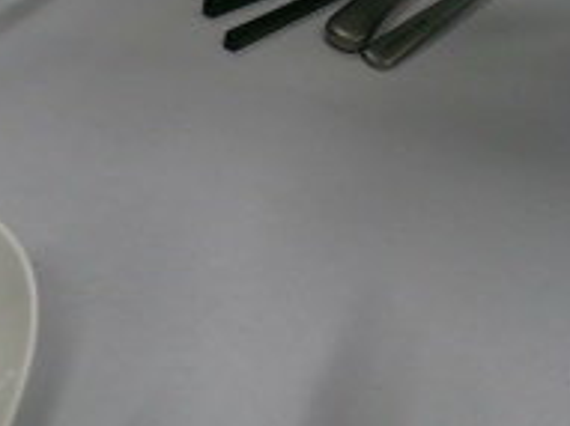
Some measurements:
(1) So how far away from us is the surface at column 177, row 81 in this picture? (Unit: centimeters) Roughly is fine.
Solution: Depth: 22cm.
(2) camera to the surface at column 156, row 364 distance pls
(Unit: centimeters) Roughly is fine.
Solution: Maybe 15cm.
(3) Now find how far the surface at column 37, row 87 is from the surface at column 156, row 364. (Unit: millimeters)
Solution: Close to 105mm.
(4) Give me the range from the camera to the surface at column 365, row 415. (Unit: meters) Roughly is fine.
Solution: 0.15m, roughly.
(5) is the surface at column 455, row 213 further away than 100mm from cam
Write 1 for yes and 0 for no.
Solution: 1
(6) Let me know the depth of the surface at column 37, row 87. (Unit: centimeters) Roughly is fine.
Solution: Roughly 20cm from the viewpoint.
